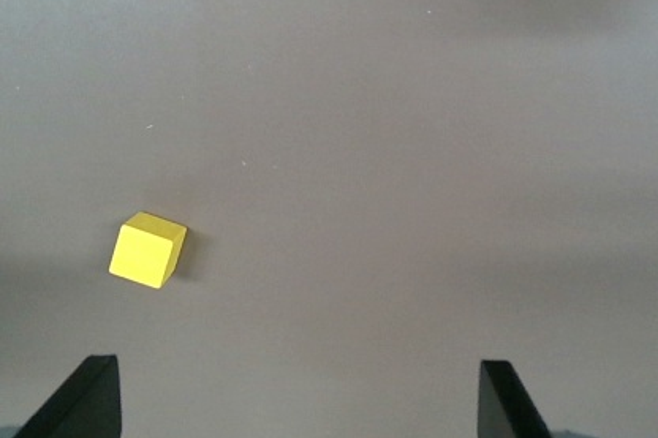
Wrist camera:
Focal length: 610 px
Prompt: is the block thinner than 4 cm across
A. Yes B. No
Response: B

Prompt: The block — depth?
A. 55 cm B. 78 cm
Response: A

